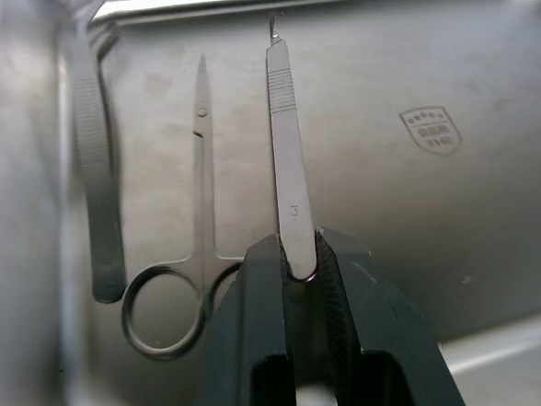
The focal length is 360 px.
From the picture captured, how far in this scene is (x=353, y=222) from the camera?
0.376 feet

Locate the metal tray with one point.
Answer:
[486, 216]

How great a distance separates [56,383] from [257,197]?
0.075 metres

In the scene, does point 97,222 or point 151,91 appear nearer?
point 97,222

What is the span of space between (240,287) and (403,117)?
0.098 metres

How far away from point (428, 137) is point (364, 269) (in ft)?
0.257

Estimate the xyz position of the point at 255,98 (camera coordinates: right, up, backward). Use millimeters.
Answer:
(-6, 40, -139)

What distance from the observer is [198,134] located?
0.130 meters

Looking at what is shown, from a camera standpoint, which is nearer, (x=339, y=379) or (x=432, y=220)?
(x=339, y=379)

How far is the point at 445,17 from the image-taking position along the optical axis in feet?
0.542

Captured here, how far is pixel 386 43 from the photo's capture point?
15.5cm

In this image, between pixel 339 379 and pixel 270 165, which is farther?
pixel 270 165

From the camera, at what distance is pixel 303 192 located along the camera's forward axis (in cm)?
11.5

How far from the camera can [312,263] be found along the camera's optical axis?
3.83 inches

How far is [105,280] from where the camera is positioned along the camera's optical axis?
0.341 feet

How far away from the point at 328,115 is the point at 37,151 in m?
0.101

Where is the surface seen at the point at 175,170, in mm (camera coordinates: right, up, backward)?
(-32, 11, -122)

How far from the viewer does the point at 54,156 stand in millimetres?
120
